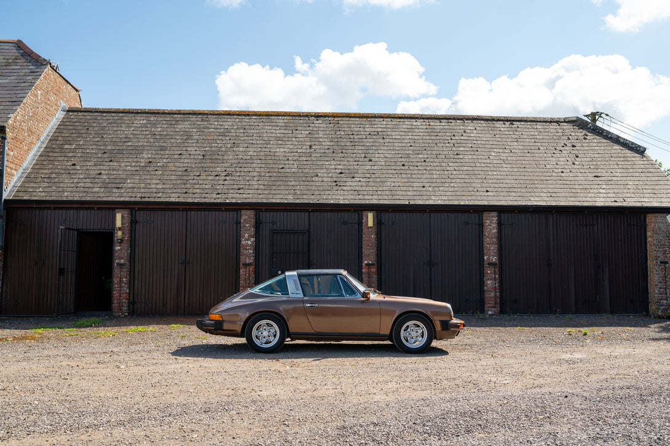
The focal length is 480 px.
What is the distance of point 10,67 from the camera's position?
1605cm

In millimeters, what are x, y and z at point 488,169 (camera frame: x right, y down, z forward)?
(4962, -1730, 15609)

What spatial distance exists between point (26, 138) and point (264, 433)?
46.8 ft

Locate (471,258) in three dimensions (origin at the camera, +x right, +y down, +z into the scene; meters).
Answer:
(4.03, 1.05, 14.20)

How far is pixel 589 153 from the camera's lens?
1670 centimetres

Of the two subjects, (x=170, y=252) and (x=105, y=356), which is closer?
(x=105, y=356)

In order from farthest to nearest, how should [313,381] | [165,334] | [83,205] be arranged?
[83,205] > [165,334] > [313,381]

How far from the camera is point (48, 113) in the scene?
1620 cm

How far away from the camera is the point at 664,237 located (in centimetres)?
1434

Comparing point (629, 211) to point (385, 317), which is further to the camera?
point (629, 211)

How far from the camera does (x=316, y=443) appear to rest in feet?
13.4

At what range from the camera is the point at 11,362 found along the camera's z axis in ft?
24.9

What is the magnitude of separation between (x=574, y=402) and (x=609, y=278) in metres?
10.6

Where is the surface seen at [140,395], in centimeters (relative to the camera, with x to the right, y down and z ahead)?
(-221, 196, 548)

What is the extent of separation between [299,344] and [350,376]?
2.80 m

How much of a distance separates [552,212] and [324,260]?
6928 mm

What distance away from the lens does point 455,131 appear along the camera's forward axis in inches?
695

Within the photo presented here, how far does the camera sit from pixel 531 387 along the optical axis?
593 centimetres

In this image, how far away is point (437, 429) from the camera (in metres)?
4.39

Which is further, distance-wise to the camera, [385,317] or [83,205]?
[83,205]

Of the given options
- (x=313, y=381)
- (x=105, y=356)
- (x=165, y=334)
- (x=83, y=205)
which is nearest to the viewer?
(x=313, y=381)

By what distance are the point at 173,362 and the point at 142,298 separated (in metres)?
6.96

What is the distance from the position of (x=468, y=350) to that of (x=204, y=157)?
1045 centimetres
